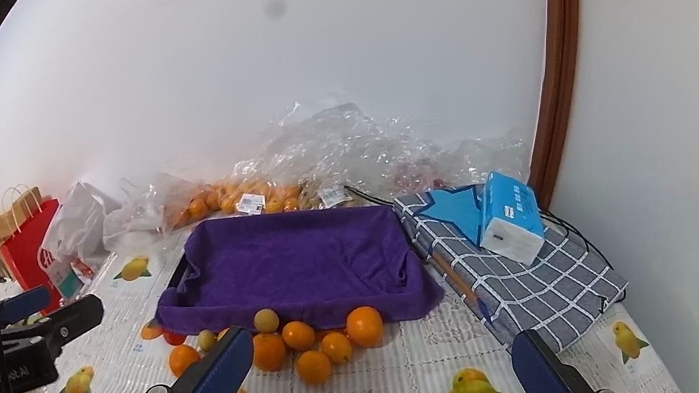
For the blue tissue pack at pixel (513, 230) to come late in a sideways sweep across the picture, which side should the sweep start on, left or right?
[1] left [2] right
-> [1] left
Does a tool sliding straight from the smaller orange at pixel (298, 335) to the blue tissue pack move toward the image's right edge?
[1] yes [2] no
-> [1] yes
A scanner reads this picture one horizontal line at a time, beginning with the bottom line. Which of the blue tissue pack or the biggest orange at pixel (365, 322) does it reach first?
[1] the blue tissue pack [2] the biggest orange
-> [2] the biggest orange
